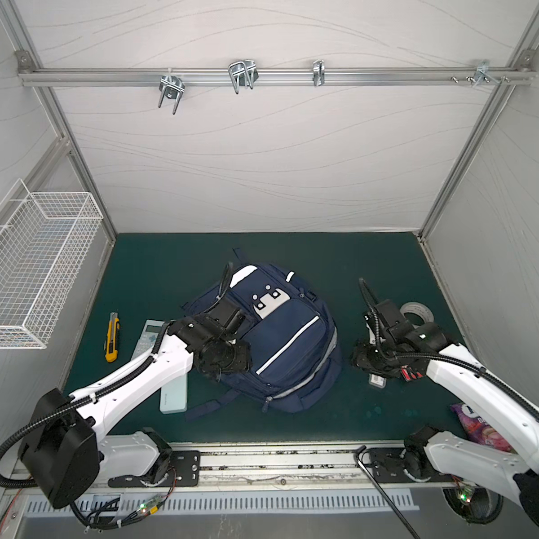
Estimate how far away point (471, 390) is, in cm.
49.0
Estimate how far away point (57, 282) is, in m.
0.646
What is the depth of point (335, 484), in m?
0.741
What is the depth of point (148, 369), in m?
0.494
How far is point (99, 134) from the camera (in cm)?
96.1
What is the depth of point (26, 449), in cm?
43.2
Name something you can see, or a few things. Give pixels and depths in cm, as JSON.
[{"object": "mint green pencil case", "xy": [174, 395], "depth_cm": 83.9}, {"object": "white wire basket", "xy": [43, 240], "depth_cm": 78.0}, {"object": "green mat", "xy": [131, 259], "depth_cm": 120.2}]
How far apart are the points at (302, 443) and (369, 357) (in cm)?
28.4
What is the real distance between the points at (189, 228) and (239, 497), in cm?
87.7
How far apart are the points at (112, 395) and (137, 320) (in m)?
0.570
